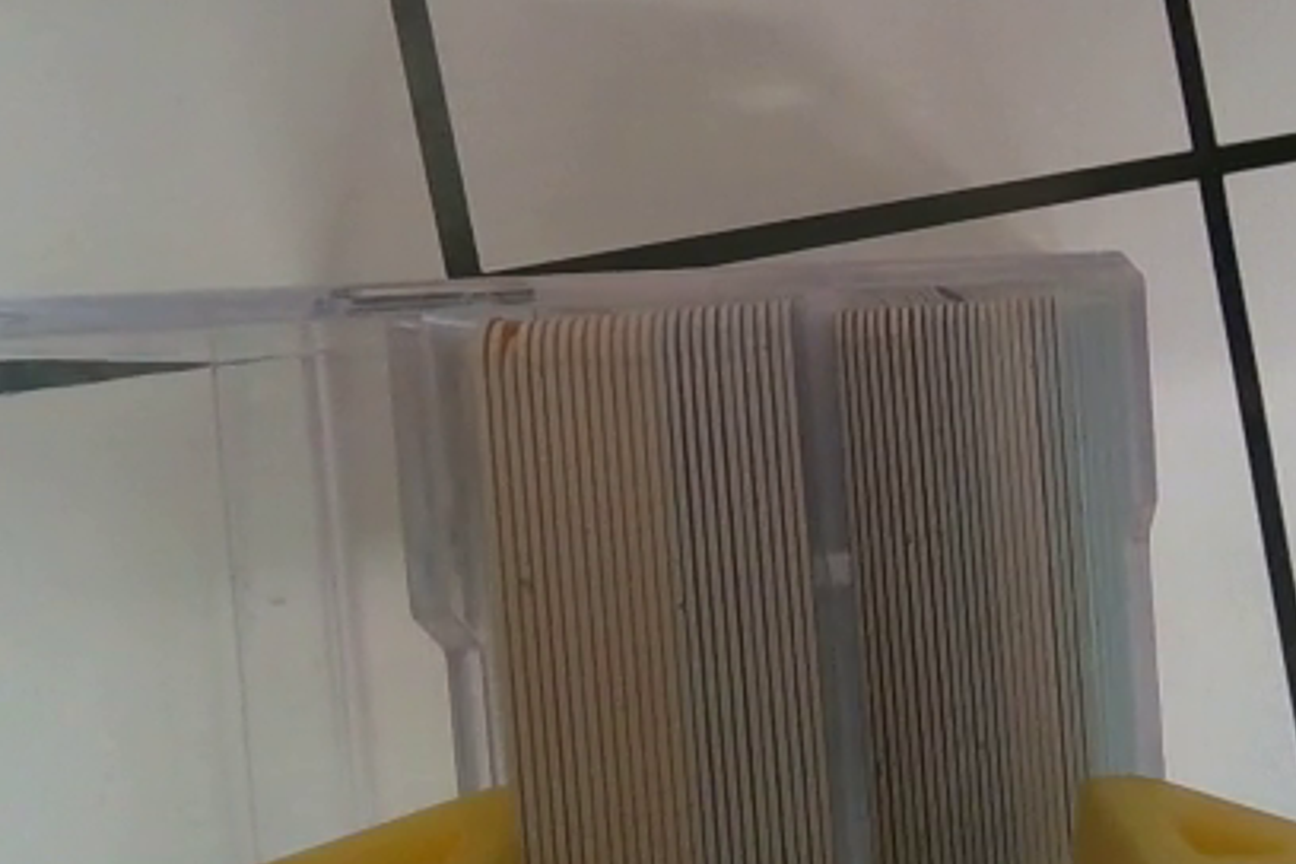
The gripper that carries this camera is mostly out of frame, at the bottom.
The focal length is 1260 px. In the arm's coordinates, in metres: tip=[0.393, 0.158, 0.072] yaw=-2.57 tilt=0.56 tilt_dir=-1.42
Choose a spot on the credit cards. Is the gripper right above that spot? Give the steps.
Credit cards: at (732, 659)
Going straight down, the gripper lands at: (820, 848)
Offset right in the picture ~ -0.008 m
Offset up in the picture ~ 0.016 m
Picture right, in the arm's axes = (cos(yaw), sin(yaw)) = (cos(-2.57), sin(-2.57)) = (-0.841, -0.541)
Picture up, in the arm's axes = (-sin(yaw), cos(yaw)) = (0.541, -0.841)
Move = offset right * picture right + offset up * picture up = -0.008 * (-0.841, -0.541) + 0.016 * (0.541, -0.841) = (0.015, -0.009) m
Goal = tip + move = (0.393, 0.158) + (0.015, -0.009) = (0.408, 0.149) m
Distance to move = sqrt(0.015**2 + (-0.009)**2) = 0.017 m
Lined up (within 0.02 m)? 0.017 < 0.02, so yes
